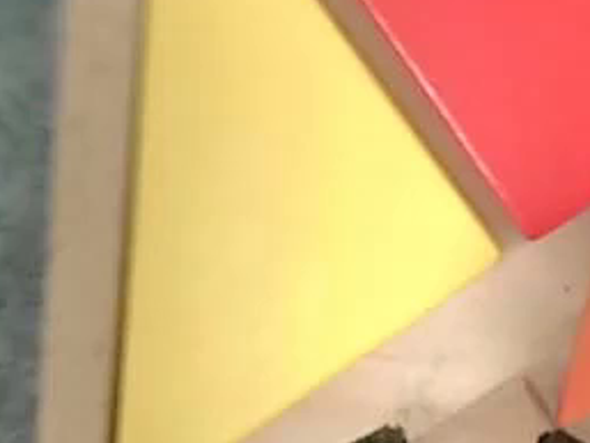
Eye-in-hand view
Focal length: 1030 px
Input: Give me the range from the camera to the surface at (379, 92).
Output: 13.3 centimeters
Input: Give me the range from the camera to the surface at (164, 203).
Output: 14.3 centimeters
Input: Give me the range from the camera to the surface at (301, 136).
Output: 13.6 centimeters
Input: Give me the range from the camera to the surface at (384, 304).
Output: 13.7 centimeters
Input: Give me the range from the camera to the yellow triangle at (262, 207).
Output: 13.9 centimeters
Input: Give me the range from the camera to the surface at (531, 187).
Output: 13.1 centimeters
